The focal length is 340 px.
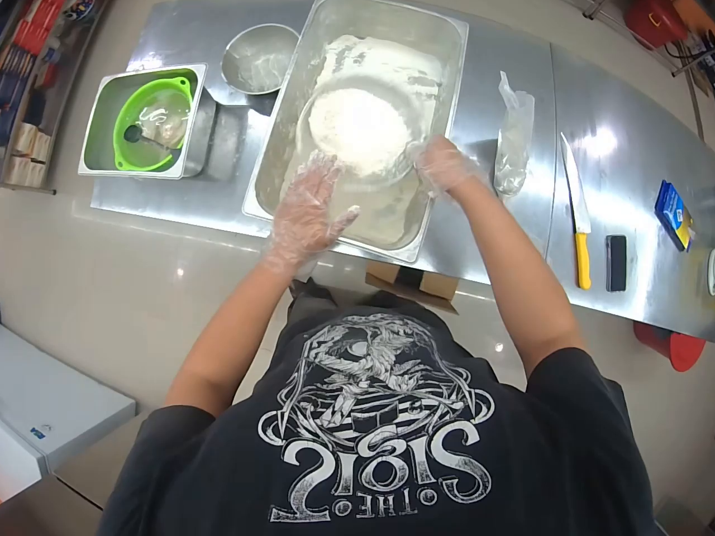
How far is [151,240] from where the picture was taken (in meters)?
1.672

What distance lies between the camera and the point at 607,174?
711 mm

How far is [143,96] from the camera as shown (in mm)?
631

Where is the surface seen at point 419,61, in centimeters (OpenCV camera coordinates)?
(16.5, -48.3, 69.9)

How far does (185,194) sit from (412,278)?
660 mm

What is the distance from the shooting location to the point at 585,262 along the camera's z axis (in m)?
0.713

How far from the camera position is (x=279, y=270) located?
52.4 cm

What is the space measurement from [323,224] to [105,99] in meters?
0.661

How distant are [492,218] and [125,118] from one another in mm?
810

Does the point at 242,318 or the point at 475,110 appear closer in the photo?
the point at 242,318

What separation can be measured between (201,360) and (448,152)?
1.514ft

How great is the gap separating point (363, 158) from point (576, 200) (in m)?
0.563

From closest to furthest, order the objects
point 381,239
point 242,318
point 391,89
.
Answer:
point 242,318, point 391,89, point 381,239

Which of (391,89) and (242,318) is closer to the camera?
(242,318)

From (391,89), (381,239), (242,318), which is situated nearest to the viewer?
(242,318)

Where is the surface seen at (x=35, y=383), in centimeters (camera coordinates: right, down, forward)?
(-194.5, 74.0, 131.0)

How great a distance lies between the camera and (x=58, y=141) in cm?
161.7

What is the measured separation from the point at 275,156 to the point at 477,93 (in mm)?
502

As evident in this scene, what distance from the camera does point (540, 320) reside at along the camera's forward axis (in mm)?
387

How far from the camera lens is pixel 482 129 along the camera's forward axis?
0.725 metres

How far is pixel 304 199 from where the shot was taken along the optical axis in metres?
0.527

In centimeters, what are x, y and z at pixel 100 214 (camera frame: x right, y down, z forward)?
(-167.8, -36.4, 177.5)
